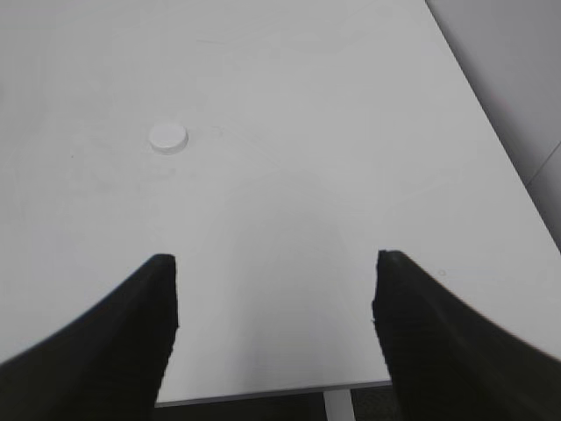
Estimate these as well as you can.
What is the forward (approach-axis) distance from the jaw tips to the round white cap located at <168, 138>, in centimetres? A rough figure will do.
Roughly 32 centimetres

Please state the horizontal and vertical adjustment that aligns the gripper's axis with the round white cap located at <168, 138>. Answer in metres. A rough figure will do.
0.11 metres to the left / 0.06 metres down

